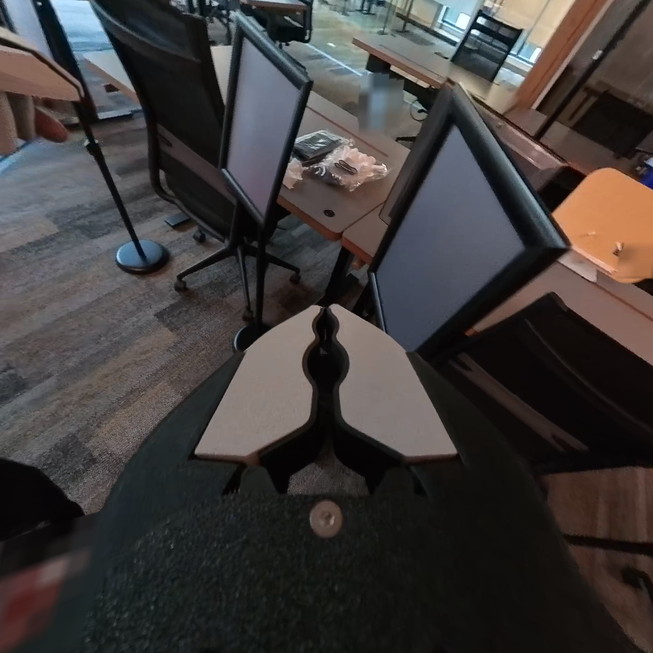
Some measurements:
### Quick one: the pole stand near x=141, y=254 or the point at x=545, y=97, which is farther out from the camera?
the point at x=545, y=97

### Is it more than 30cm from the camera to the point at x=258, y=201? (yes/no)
yes

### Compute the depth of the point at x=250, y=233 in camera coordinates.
107.3cm

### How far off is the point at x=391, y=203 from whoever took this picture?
68.2cm

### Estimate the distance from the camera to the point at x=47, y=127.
18.8cm

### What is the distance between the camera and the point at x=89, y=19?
288.5cm

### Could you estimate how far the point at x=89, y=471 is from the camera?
95.9cm

